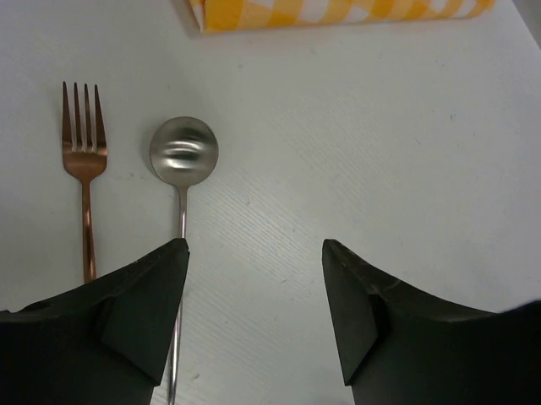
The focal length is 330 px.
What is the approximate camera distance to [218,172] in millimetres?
260

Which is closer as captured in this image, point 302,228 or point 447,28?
point 302,228

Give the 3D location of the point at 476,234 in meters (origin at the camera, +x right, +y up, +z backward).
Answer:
(0.241, -0.032, -0.388)

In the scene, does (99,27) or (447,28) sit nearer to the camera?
(99,27)

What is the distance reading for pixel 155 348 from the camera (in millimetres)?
105

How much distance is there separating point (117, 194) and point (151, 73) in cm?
9.1

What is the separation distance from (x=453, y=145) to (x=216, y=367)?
337 millimetres

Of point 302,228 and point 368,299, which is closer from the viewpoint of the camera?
point 368,299

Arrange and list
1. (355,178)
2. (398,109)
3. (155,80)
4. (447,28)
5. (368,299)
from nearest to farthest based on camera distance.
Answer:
(368,299) → (155,80) → (355,178) → (398,109) → (447,28)

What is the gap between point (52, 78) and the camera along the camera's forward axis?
0.699ft

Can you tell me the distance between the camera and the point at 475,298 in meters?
0.39

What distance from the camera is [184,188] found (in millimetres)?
244

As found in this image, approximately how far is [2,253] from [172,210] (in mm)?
105

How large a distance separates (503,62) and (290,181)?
1.131 ft

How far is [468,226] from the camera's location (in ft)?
1.25

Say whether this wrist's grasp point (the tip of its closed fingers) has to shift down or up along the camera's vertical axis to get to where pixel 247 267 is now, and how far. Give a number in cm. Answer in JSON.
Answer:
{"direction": "down", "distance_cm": 3.3}

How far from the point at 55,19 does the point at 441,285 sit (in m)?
0.42

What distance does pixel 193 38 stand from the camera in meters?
0.25

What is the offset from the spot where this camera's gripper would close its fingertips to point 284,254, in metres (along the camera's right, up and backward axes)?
(0.016, -0.024, -0.134)

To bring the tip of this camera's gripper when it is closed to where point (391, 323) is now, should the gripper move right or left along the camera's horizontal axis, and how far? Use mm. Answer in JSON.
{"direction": "right", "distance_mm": 31}

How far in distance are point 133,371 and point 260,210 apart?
0.19 meters

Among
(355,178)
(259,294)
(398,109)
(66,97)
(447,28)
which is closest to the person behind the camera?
(66,97)

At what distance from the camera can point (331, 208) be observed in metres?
0.30

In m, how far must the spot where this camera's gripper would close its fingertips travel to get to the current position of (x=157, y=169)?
0.12

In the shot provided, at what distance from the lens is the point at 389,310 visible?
7.0cm

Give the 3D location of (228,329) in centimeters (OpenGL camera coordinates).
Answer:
(-3.5, -9.7, -26.1)

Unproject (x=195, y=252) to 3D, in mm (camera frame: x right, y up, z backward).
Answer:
(-59, -35, -251)
